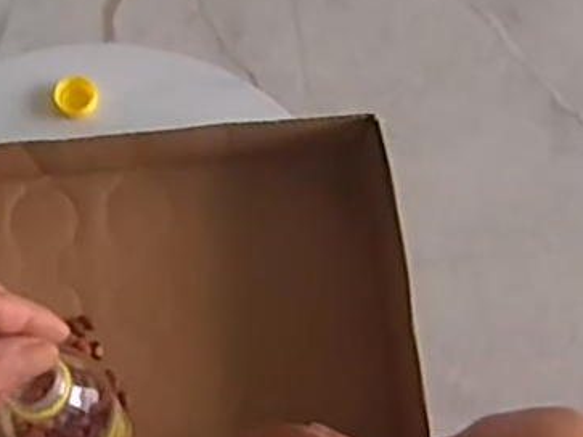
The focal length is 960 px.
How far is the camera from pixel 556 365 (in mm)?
1119

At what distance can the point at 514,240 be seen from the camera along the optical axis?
116.6cm

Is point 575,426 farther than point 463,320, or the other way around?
point 463,320

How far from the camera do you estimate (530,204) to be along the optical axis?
1183mm

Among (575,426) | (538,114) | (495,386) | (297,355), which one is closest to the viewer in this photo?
(575,426)

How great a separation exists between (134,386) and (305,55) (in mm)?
706

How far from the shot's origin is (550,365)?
1120 millimetres

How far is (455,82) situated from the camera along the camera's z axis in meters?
1.259

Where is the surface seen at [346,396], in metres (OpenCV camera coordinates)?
(0.035, 0.116, 0.621)

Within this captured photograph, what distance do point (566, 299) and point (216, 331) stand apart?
0.616 meters

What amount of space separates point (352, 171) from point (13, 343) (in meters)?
0.300

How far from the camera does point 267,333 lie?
652 millimetres

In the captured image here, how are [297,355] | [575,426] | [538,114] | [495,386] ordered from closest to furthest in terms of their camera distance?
[575,426] < [297,355] < [495,386] < [538,114]

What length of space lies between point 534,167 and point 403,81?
20.0 centimetres

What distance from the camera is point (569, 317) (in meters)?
1.138

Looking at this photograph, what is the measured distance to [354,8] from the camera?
1.282 m

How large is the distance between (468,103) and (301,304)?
669 millimetres

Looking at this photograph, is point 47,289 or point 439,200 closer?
point 47,289

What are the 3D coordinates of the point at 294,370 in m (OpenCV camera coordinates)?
(0.002, 0.102, 0.640)

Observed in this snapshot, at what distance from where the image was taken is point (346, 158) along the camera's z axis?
2.124 feet

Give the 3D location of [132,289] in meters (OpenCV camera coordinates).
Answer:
(-0.113, 0.051, 0.674)

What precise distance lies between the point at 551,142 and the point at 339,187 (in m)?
0.648

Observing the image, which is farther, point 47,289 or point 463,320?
point 463,320
